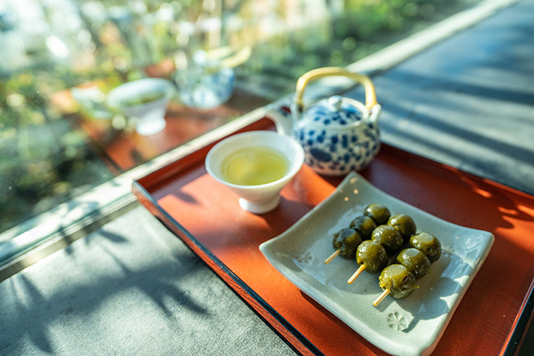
Determine the length of the teacup foot at (259, 205). Measure in mm. 42 mm
What gripper opening do I need for the blue and white teapot at (332, 125) (mm)? 116 mm
I'd like to know the width of the white teacup at (256, 167). Measure in mm. 88 mm
Where along the depth axis is the green tea at (255, 166), counting from the camera (mm)? 483 mm
Measure longest side of the green tea at (255, 166). Measure in mm. 72 mm
